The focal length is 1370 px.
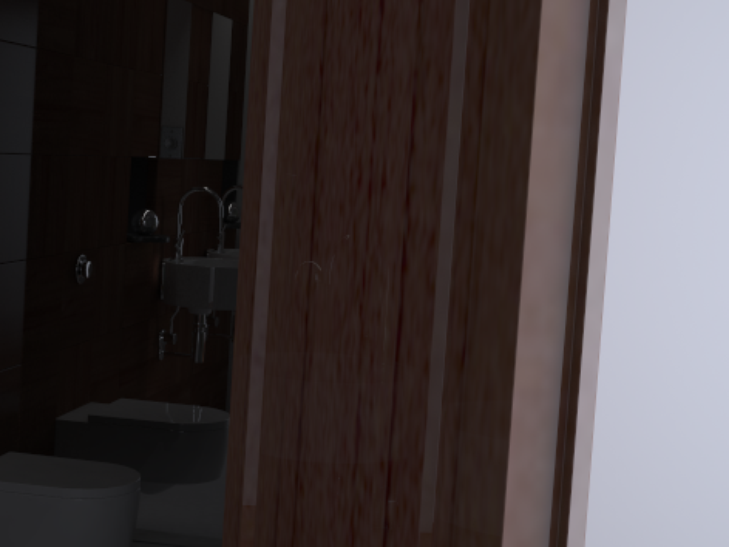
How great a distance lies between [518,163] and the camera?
0.61 meters

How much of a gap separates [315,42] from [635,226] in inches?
15.3

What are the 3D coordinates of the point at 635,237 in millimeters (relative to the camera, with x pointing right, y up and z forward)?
(246, 33, 1245)

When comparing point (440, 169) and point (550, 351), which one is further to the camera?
point (440, 169)

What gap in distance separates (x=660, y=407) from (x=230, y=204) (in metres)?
2.85

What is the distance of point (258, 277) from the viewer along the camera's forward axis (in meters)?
1.17

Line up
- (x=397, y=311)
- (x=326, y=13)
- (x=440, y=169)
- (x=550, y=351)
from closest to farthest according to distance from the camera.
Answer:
(x=550, y=351) → (x=440, y=169) → (x=397, y=311) → (x=326, y=13)

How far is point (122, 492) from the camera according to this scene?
3.56 metres

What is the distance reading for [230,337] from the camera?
4038mm

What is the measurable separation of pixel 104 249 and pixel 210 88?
1.90 ft

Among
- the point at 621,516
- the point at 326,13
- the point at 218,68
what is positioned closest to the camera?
the point at 326,13

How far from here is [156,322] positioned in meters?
4.07

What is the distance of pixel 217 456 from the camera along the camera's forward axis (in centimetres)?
407

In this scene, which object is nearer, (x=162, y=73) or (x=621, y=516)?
(x=621, y=516)

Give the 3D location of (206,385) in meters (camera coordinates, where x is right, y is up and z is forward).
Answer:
(-0.47, -0.33, 4.06)

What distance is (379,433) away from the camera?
81 cm

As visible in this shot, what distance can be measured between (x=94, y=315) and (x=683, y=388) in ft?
10.0

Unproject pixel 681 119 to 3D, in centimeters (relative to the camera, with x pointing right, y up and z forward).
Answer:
(28, 14, 123)

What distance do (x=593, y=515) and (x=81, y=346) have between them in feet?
9.98

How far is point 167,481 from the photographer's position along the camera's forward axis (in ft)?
13.5

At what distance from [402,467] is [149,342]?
133 inches

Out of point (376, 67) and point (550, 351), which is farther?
point (376, 67)

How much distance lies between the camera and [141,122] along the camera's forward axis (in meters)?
4.04
